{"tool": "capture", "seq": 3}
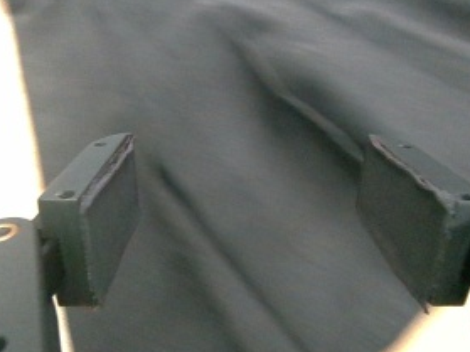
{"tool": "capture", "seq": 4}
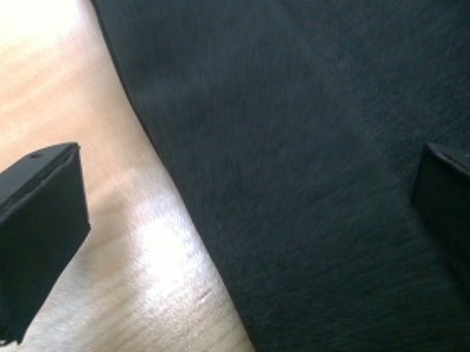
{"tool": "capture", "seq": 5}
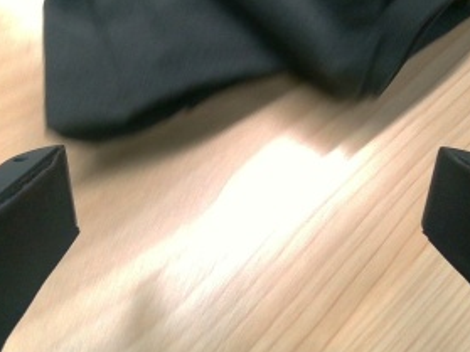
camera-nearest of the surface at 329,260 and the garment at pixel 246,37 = The surface at 329,260.
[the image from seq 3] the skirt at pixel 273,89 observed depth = 230 millimeters.
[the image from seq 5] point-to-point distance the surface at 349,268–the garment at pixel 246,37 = 117 millimeters.
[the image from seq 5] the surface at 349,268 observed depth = 143 millimeters.
